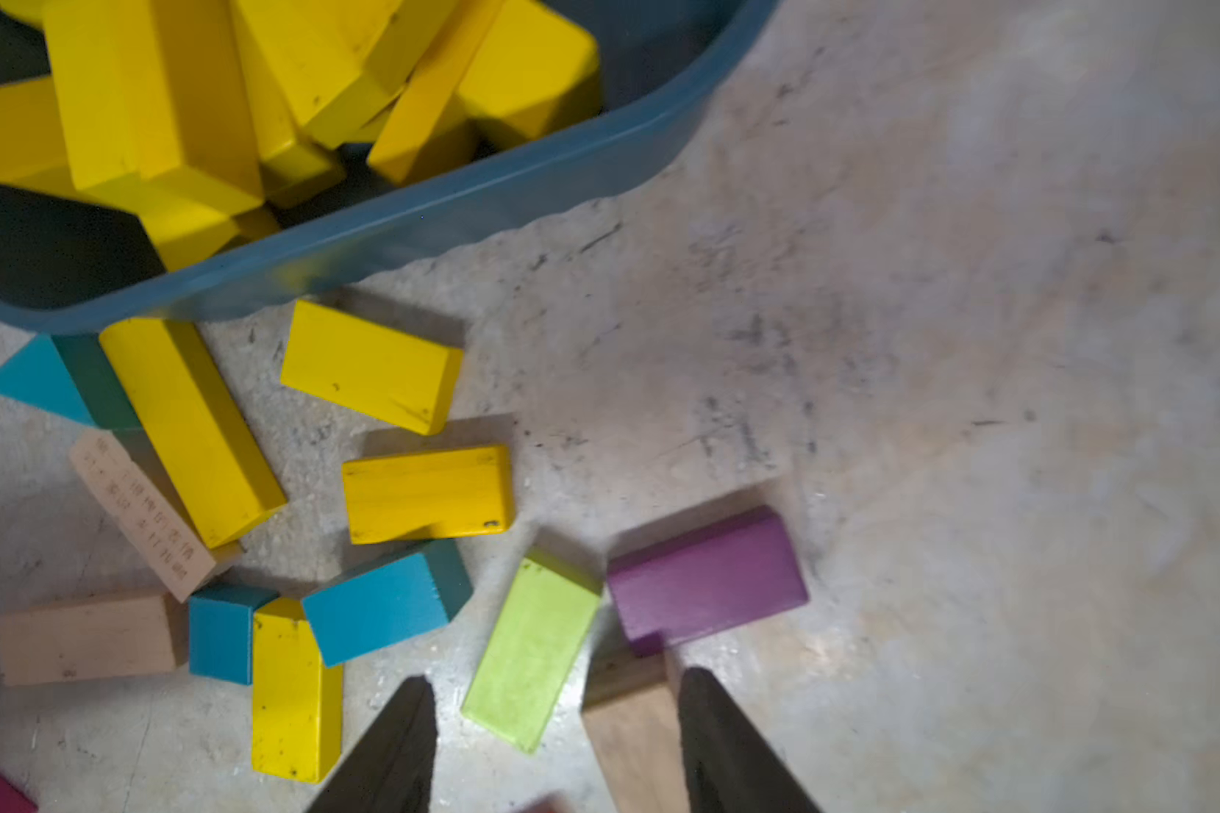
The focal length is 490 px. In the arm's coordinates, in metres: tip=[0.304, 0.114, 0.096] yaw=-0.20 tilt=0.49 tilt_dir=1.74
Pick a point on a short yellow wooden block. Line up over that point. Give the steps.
Short yellow wooden block: pixel (441, 494)
Where the gripper would land: (594, 594)
Offset right in the picture ≈ -0.053 m
Offset up in the picture ≈ 0.030 m
Picture right, in the arm's axes = (cos(yaw), sin(yaw)) = (cos(-0.20), sin(-0.20)) = (0.980, -0.199)
Picture up, in the arm's axes = (-sin(yaw), cos(yaw)) = (0.199, 0.980)
Move = offset right × picture right + offset up × picture up = -0.053 × (0.980, -0.199) + 0.030 × (0.199, 0.980) = (-0.046, 0.040) m
New position = tip + move = (0.304, 0.114) + (-0.046, 0.040) = (0.258, 0.154) m
Distance to move = √((-0.046)² + 0.040²) = 0.061 m
Lined up before the move (within 0.02 m)? 0.061 ≥ 0.02, so no
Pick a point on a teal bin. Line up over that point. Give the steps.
Teal bin: pixel (54, 264)
Where the gripper would land: (594, 594)
Offset right in the picture ≈ -0.171 m
Offset up in the picture ≈ 0.099 m
Picture right, in the arm's axes = (cos(yaw), sin(yaw)) = (cos(-0.20), sin(-0.20)) = (0.980, -0.199)
Picture up, in the arm's axes = (-sin(yaw), cos(yaw)) = (0.199, 0.980)
Move = offset right × picture right + offset up × picture up = -0.171 × (0.980, -0.199) + 0.099 × (0.199, 0.980) = (-0.148, 0.131) m
New position = tip + move = (0.304, 0.114) + (-0.148, 0.131) = (0.156, 0.245) m
Distance to move = √((-0.148)² + 0.131²) = 0.198 m
Lined up before the move (within 0.02 m)? 0.198 ≥ 0.02, so no
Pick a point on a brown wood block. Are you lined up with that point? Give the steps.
Brown wood block: pixel (113, 635)
Where the gripper would land: (594, 594)
Offset right in the picture ≈ -0.196 m
Offset up in the picture ≈ -0.030 m
Picture right, in the arm's axes = (cos(yaw), sin(yaw)) = (cos(-0.20), sin(-0.20)) = (0.980, -0.199)
Picture up, in the arm's axes = (-sin(yaw), cos(yaw)) = (0.199, 0.980)
Move = offset right × picture right + offset up × picture up = -0.196 × (0.980, -0.199) + (-0.030) × (0.199, 0.980) = (-0.198, 0.010) m
New position = tip + move = (0.304, 0.114) + (-0.198, 0.010) = (0.106, 0.124) m
Distance to move = √((-0.198)² + 0.010²) = 0.198 m
Lined up (within 0.02 m)? 0.198 ≥ 0.02, so no
